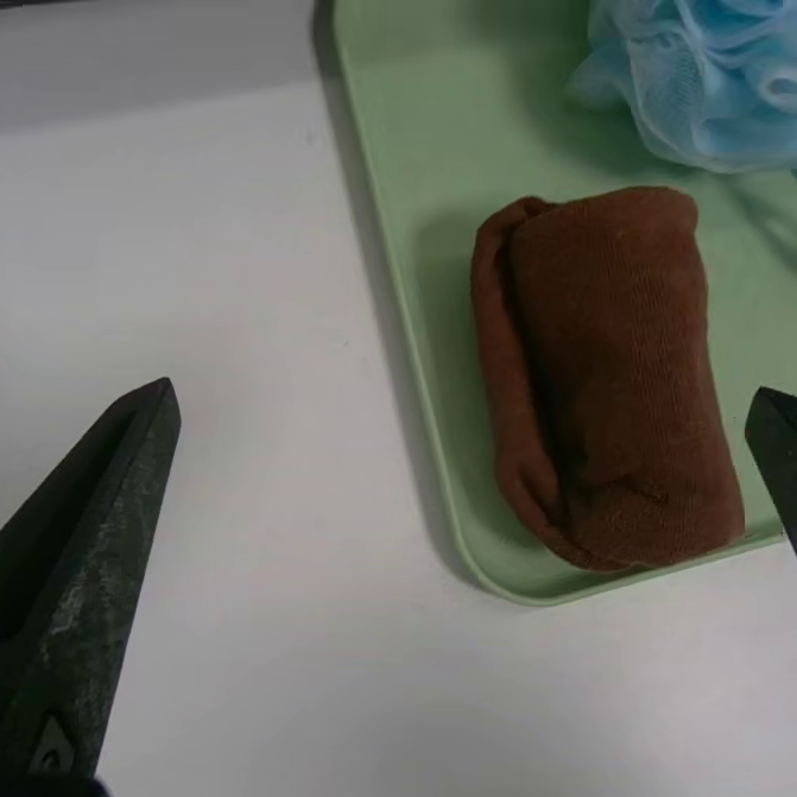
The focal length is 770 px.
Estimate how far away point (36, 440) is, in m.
0.274
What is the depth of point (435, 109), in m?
0.315
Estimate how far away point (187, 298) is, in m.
0.289
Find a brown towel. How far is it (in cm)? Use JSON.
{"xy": [589, 289], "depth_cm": 24.6}
